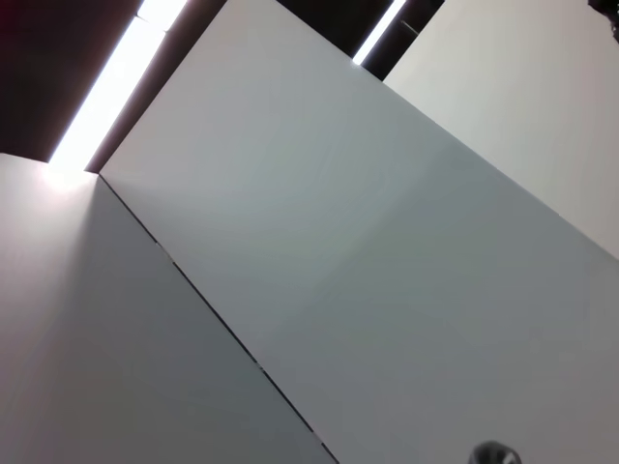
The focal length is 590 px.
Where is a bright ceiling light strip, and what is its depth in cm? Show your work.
Position in the image: (128, 63)
Edge pixels: (100, 74), (132, 93)
Apparent span = sqrt((132 - 100)^2 + (93 - 74)^2) = 37 px
Real span ≈ 21.3 cm
Depth = focal length * real span / apparent span = 590 * 21.3 / 37 = 339.6 cm
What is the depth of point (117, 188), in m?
0.992
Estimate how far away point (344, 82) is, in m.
0.825
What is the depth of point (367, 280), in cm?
76.6
